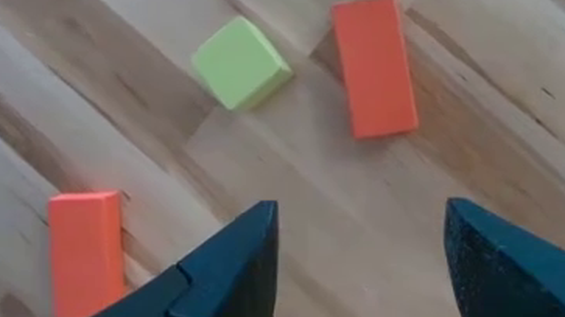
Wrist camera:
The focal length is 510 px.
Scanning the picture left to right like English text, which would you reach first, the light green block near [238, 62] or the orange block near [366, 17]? the light green block
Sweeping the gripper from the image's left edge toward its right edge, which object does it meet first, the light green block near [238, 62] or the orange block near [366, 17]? the light green block
